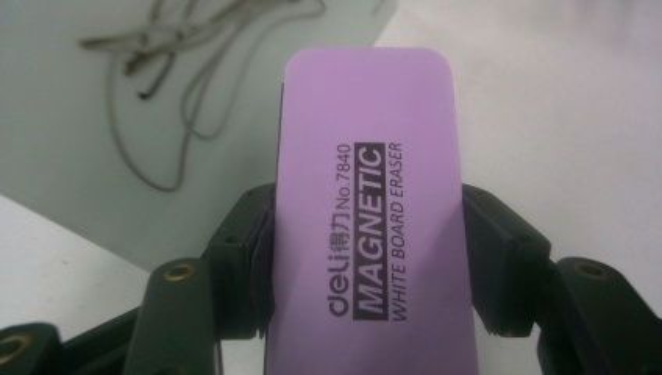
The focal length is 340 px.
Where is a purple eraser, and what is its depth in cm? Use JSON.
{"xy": [373, 316], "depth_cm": 7.4}
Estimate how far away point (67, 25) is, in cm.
8.7
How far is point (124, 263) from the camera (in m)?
0.150
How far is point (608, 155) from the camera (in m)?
0.169
